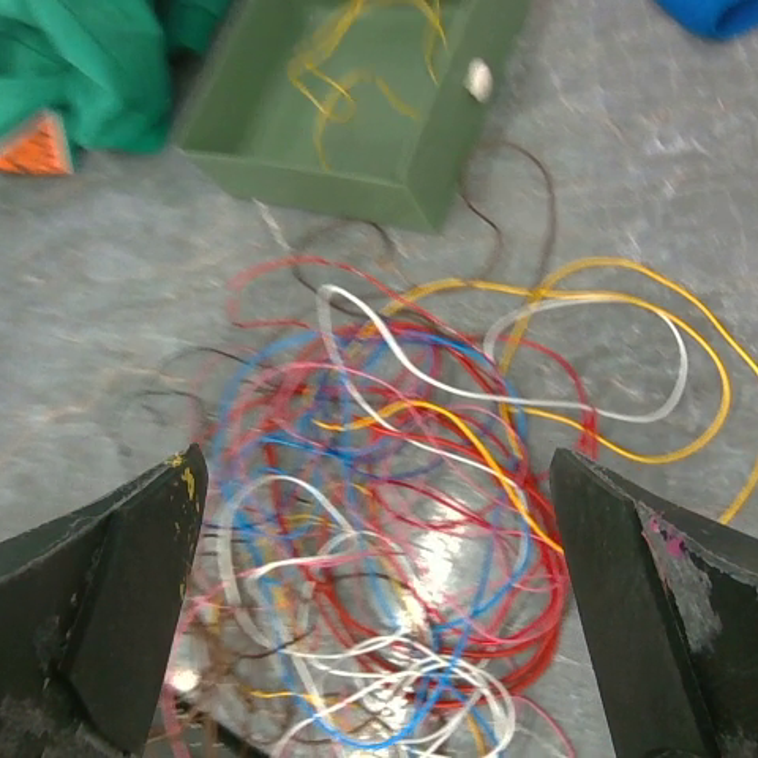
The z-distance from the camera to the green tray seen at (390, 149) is 0.435 m.
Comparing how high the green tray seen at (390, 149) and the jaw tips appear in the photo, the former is higher.
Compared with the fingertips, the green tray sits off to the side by 0.008 m to the right.
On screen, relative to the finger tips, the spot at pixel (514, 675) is lower.
